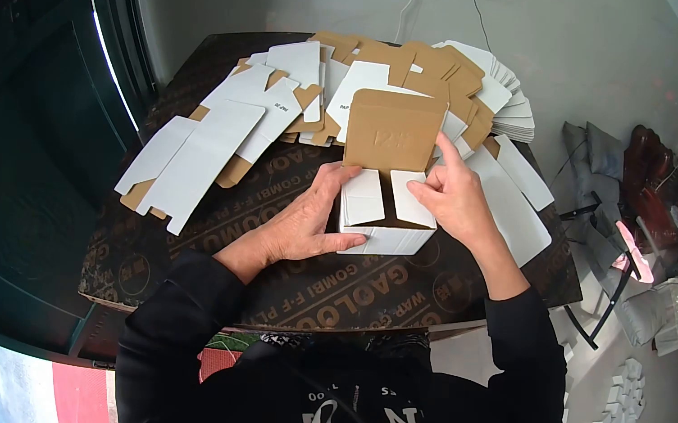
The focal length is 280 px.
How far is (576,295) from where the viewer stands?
1.202 ft

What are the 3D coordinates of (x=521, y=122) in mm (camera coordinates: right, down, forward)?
(411, -211, 508)

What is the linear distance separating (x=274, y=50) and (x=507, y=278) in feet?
1.973

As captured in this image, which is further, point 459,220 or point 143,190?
point 143,190

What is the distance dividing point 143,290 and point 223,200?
182 millimetres

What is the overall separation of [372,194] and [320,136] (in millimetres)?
172

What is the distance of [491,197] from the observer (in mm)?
438

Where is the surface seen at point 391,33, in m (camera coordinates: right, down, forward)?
(0.180, -0.666, 0.864)

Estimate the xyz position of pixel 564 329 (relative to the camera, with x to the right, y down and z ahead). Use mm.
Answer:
(1239, 650, 1047)

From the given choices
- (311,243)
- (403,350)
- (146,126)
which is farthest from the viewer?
(403,350)

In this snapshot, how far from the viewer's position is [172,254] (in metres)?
0.335

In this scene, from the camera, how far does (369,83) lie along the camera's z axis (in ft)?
1.492

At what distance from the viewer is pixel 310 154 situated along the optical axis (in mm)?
457

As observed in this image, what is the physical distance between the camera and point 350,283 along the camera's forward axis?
0.356 meters

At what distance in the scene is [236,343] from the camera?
944 millimetres

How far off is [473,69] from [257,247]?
494mm

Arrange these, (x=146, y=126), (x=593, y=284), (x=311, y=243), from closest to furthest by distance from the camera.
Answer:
(x=311, y=243) < (x=146, y=126) < (x=593, y=284)

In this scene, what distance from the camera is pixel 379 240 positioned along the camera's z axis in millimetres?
345

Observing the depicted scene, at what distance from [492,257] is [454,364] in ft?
2.859

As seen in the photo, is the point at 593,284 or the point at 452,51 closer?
the point at 452,51

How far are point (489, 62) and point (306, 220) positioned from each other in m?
0.505

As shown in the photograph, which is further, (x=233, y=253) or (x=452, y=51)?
(x=452, y=51)

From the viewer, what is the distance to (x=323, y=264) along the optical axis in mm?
366
